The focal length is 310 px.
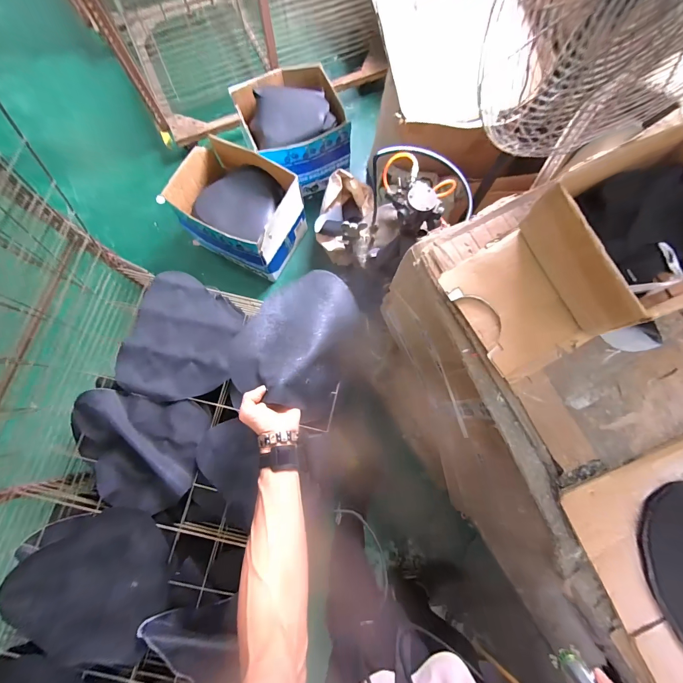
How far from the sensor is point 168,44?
1.68 m

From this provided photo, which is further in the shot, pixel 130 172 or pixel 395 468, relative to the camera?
pixel 130 172

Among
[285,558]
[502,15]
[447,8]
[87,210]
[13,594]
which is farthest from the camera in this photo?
[87,210]

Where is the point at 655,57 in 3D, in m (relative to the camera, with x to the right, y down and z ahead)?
(0.688, -0.624, 0.677)

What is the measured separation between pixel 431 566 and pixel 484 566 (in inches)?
8.05

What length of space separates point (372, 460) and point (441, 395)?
649mm

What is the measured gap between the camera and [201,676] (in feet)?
2.31

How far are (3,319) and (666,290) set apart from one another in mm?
1312

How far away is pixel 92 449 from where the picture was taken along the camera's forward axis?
800 mm

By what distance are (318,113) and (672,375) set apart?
1.52m

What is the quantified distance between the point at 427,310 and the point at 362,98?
183.5 centimetres

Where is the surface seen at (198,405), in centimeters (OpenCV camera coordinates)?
(-37.4, 16.6, 80.3)

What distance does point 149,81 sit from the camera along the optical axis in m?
1.78

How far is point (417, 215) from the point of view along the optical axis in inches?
33.90

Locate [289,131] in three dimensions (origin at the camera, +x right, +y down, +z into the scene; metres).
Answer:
(-0.224, -0.905, 1.329)

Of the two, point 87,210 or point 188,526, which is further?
point 87,210

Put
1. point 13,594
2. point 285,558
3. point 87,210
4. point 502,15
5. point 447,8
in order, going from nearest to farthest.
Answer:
point 285,558 → point 13,594 → point 502,15 → point 447,8 → point 87,210

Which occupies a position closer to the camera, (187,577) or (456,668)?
(456,668)

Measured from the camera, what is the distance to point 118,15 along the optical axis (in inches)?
63.11

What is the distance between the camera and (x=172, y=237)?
5.279 feet

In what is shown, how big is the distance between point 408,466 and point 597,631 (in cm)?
77.8

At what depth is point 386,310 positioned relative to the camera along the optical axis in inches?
39.85

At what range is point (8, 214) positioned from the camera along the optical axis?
0.53 m
